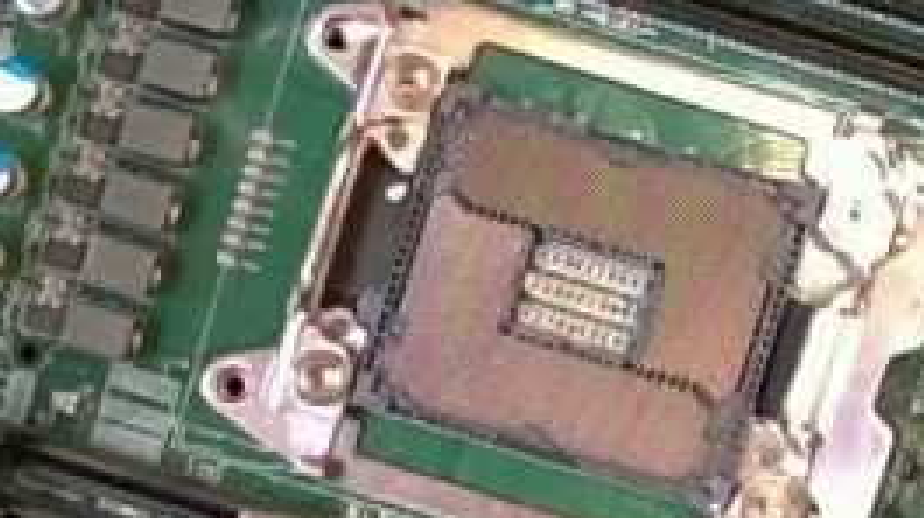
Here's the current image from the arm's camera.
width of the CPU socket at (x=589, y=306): 5.7cm.
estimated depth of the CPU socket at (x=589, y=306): 21.2cm.
